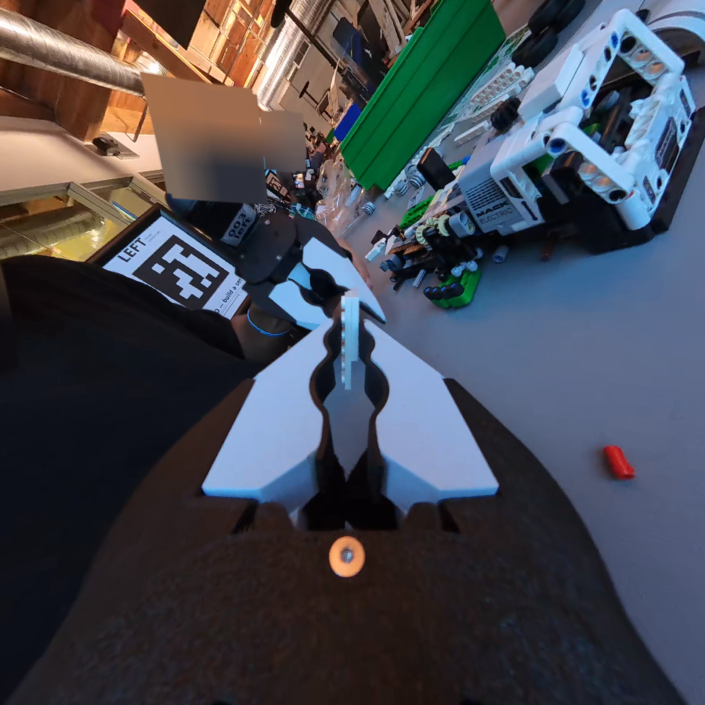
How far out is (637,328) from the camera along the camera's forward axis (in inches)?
4.54

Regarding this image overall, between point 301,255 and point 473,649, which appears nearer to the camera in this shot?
point 473,649

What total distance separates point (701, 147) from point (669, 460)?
0.141m

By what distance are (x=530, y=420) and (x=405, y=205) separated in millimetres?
378

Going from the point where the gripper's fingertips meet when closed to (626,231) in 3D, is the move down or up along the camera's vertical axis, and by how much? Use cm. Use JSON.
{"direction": "up", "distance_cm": 3.7}

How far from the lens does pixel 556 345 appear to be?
138 mm

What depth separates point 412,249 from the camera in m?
0.266

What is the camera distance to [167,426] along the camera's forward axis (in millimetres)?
270

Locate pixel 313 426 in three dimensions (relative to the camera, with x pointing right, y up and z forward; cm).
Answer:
(-1.0, -2.0, 7.8)

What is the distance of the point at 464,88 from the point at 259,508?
0.640 metres

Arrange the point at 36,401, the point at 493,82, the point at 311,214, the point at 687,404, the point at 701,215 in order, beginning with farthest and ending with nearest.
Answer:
the point at 311,214
the point at 493,82
the point at 36,401
the point at 701,215
the point at 687,404

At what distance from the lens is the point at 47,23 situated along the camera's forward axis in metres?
2.700

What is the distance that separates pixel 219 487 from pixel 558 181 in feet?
0.504

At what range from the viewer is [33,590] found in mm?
172

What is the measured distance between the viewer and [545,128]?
0.386 feet

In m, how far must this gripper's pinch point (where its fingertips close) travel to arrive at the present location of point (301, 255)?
0.147

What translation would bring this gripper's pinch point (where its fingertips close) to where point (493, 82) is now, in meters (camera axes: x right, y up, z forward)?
(0.155, 0.282, 0.172)

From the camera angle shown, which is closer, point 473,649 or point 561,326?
point 473,649

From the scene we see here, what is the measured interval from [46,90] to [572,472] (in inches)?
197.32

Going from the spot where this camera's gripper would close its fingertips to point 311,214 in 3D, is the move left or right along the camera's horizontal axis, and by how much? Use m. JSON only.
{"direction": "left", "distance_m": 0.104}

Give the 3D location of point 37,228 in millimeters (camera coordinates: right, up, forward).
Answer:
(-3079, 1214, 2889)

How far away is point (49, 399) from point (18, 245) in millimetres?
3867

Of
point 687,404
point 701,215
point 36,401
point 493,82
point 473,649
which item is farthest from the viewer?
point 493,82

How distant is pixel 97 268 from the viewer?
0.363m

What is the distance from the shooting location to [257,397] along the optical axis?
0.088 metres

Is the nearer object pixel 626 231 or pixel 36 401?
pixel 626 231

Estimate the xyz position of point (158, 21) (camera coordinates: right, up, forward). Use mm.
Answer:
(-1842, 3142, 2807)
